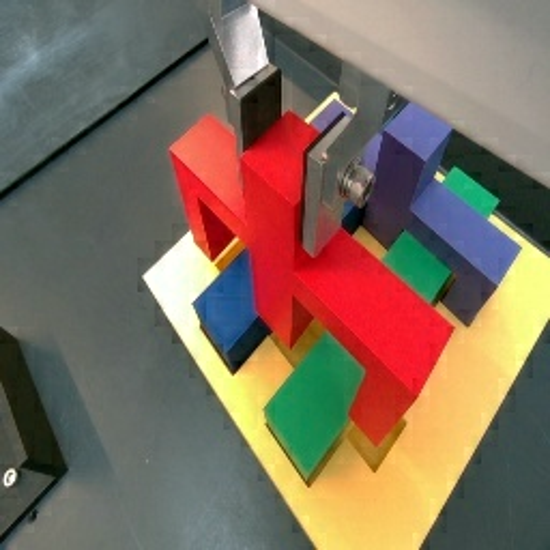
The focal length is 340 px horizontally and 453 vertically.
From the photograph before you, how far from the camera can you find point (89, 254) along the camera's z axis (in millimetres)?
346

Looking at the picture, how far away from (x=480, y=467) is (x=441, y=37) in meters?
0.265

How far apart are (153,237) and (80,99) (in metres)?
0.183

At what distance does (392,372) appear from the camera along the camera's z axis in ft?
0.439

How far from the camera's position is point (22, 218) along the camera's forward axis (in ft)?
1.220

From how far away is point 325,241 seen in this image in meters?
0.141

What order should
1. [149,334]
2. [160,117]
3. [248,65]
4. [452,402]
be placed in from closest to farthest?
[248,65] < [452,402] < [149,334] < [160,117]

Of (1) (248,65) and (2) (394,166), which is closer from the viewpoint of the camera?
(1) (248,65)

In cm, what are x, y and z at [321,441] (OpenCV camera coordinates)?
(2.9, 6.9, 18.5)

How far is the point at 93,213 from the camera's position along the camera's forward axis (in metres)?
0.366

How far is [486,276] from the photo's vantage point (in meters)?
0.200

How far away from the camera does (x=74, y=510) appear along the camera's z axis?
0.256m

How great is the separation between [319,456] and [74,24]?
0.455m

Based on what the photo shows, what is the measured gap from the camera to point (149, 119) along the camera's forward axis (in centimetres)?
41.9

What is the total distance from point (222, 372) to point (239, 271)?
0.054 metres

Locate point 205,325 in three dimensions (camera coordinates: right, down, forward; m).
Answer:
(-0.042, 0.025, 0.219)

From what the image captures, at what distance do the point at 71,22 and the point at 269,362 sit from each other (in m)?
0.399

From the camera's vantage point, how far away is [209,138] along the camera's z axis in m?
0.193

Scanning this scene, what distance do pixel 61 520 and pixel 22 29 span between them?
39.5cm

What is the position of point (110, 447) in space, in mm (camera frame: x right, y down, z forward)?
(-129, 106, 271)

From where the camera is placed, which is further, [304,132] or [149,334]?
[149,334]

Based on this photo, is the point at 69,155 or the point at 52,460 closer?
the point at 52,460

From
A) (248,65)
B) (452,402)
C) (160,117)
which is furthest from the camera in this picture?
(160,117)
